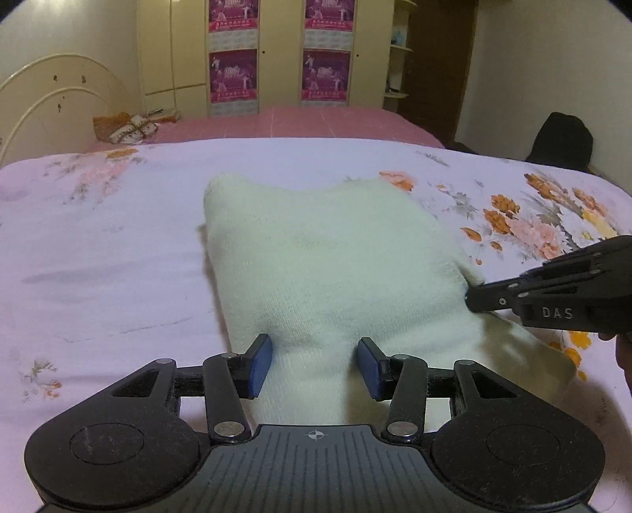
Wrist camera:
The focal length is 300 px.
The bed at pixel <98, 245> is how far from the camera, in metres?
Roughly 0.26 m.
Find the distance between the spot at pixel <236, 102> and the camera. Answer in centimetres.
213 cm from the camera.
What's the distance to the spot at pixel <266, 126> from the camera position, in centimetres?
The camera is 147 cm from the spot at pixel <266, 126>.
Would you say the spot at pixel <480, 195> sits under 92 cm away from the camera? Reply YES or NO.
YES
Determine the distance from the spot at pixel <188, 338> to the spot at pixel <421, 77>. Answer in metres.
approx 3.49 m
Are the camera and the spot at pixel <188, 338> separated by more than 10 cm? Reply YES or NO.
YES
